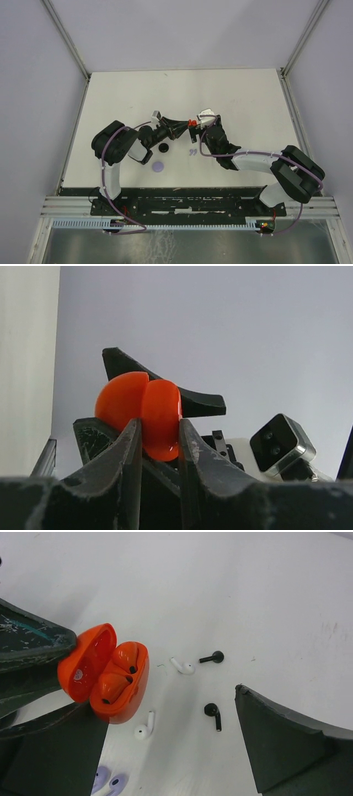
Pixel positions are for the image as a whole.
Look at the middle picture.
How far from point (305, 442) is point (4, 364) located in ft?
1.02

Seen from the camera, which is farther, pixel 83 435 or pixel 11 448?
pixel 11 448

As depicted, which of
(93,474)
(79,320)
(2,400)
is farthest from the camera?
(79,320)

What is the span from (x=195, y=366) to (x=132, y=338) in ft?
0.59

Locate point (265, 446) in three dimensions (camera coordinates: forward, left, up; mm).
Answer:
(249, -75, -41)

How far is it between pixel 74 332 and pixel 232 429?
1.657ft

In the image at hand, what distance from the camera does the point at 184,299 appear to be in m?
0.71

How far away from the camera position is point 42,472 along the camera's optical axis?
580mm

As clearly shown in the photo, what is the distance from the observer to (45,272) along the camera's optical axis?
0.46 meters

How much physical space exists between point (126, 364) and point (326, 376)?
0.79 m

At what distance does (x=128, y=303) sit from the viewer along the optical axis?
2.235 feet

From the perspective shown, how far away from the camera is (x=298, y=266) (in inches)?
29.27

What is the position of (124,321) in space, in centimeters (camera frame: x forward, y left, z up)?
(69.1, 12.6, 18.7)

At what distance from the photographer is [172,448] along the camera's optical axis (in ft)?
0.47

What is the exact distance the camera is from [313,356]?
0.83m

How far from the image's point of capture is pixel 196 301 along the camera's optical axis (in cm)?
71.5

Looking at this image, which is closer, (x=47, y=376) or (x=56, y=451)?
(x=47, y=376)
